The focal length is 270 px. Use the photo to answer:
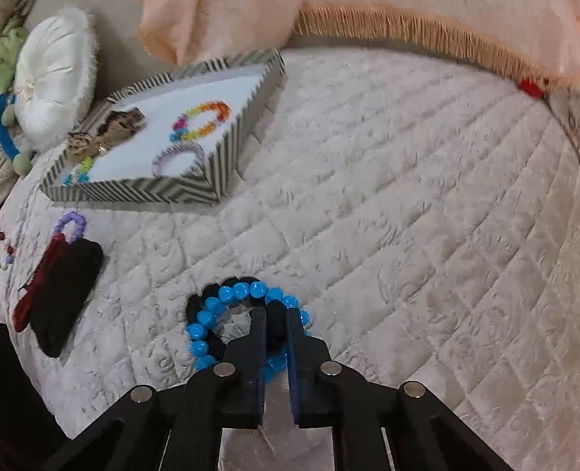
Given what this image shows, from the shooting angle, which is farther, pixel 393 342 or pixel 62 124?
pixel 62 124

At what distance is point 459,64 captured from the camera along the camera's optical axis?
28.0 cm

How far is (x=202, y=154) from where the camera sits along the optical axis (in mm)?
235

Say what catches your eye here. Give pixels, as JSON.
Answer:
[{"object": "blue bracelet", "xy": [241, 292]}]

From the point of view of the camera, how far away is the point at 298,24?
0.31m

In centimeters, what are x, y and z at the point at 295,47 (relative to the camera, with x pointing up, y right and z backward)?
(30.6, 1.5, -35.7)

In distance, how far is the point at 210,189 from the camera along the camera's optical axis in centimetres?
18.8

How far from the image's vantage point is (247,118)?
0.22 metres

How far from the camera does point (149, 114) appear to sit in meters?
0.33

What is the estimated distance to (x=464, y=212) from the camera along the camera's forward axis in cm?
16.1

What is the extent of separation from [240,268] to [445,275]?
13.0 cm

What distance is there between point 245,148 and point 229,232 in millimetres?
92

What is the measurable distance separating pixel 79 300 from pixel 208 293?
0.416 ft

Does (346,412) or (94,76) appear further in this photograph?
(94,76)

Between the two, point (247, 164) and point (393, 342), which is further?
point (247, 164)

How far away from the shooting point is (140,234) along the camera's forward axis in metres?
0.21

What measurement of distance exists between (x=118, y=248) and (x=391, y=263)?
22.0 centimetres

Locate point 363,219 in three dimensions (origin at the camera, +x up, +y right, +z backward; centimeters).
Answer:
(1.1, 4.9, -17.4)
